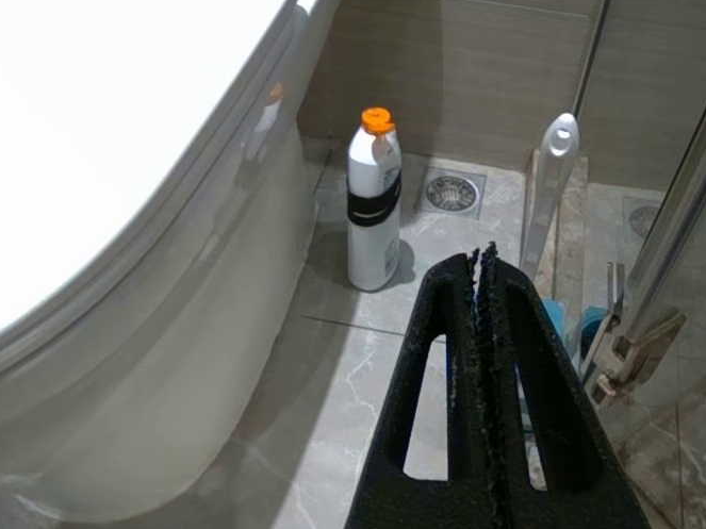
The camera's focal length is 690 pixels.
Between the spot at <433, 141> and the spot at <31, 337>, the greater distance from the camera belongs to the spot at <433, 141>.
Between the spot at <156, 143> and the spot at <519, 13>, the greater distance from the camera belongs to the spot at <519, 13>.
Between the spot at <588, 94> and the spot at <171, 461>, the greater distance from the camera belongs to the spot at <588, 94>.
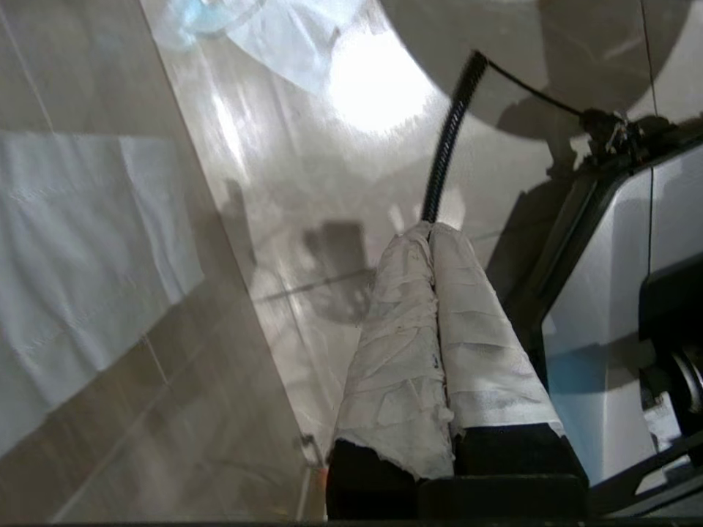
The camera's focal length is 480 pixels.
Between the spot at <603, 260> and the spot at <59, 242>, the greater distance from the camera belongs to the spot at <603, 260>.
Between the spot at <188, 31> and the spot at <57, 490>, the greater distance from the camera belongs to the spot at <188, 31>.
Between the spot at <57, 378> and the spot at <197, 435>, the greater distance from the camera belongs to the spot at <197, 435>.
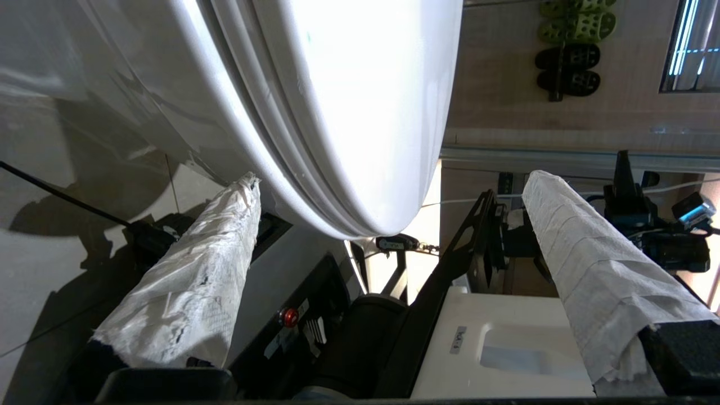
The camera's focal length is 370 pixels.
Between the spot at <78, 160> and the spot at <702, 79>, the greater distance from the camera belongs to the spot at <702, 79>.
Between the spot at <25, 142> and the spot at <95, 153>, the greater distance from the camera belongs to the spot at <95, 153>.
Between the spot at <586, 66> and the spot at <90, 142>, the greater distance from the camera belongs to the spot at <586, 66>.
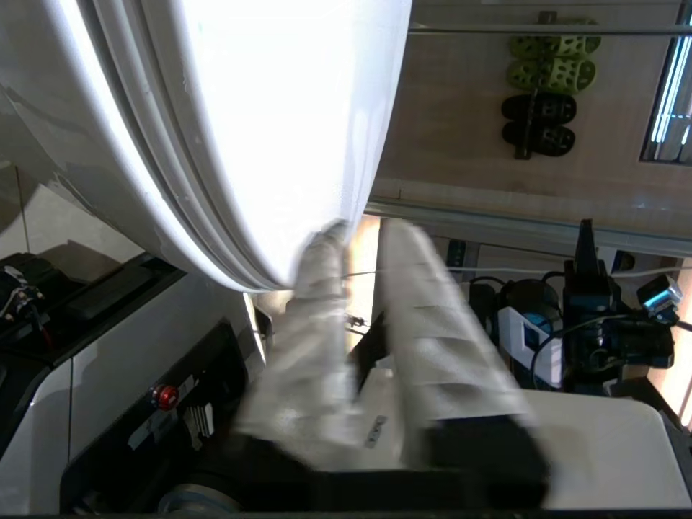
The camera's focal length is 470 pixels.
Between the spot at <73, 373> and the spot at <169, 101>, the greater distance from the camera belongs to the spot at <73, 373>.
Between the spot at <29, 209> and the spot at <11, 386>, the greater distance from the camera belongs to the spot at <29, 209>.
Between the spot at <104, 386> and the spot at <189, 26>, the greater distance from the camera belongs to the spot at <104, 386>.
